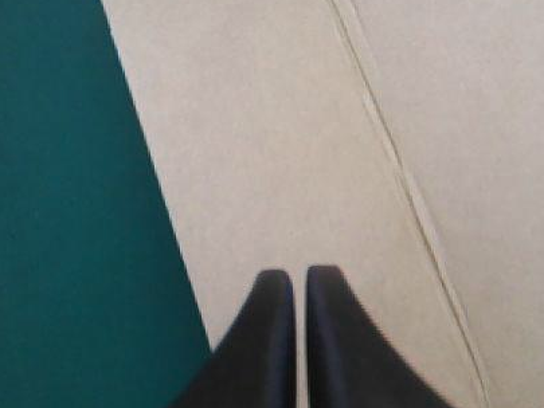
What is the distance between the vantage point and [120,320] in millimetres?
328

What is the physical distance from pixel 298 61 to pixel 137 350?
0.513ft

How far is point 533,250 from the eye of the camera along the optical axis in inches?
10.76

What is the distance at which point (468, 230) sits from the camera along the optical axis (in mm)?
281

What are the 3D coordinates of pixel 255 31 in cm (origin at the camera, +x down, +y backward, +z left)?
(-7.9, -29.7, 0.7)

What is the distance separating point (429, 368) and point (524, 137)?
0.343 feet

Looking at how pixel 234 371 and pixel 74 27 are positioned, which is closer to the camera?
pixel 234 371

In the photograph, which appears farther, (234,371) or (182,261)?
(182,261)

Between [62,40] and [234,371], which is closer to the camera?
[234,371]

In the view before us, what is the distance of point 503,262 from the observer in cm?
27.7

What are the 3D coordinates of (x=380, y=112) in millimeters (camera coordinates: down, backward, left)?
(-41, -293, -49)

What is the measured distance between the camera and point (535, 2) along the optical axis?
0.274 metres

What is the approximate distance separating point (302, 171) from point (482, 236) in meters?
0.081

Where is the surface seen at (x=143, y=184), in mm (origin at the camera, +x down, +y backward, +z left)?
(-10, -327, 63)

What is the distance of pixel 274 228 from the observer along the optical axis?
0.918 feet

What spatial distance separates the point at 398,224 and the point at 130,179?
0.132m

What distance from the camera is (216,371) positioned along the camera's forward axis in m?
0.086

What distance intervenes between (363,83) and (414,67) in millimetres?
24

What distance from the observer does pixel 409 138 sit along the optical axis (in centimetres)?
28.9

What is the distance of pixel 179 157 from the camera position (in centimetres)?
27.8

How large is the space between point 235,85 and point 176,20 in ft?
0.131
